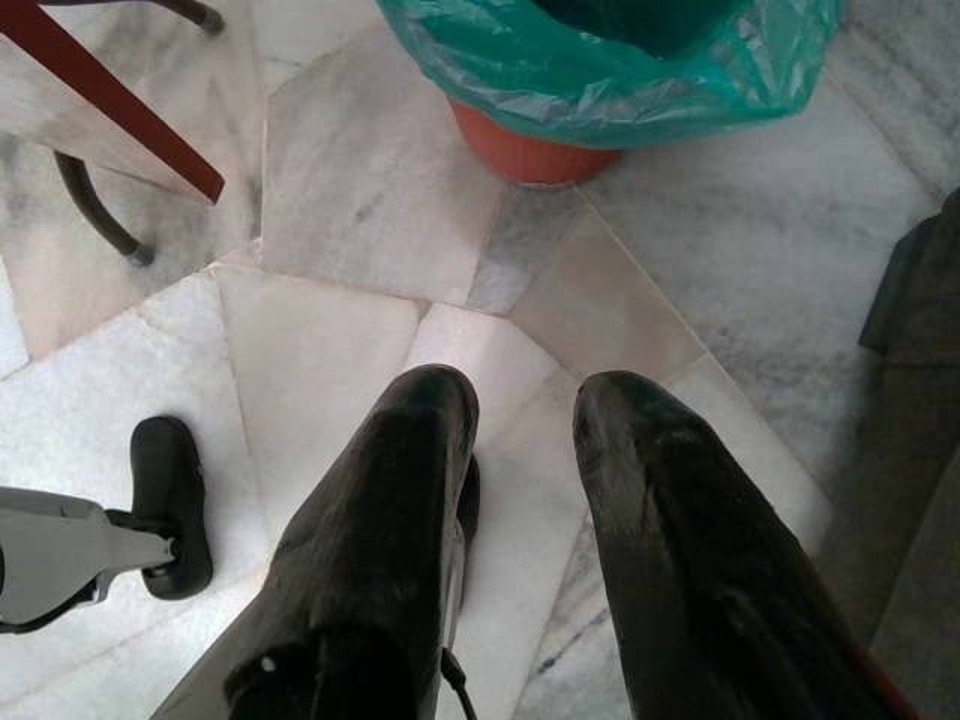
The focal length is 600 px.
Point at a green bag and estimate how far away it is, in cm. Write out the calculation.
Position in the image: (591, 74)
Edge pixels: (426, 74), (818, 74)
Apparent size = 818 - 426 = 392 px
Real size ~ 23.8 cm
Distance = focal length * real size / apparent size = 600 * 23.8 / 392 = 36.4 cm
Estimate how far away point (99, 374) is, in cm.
64.3
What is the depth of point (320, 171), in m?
0.646
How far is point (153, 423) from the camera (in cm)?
63.4
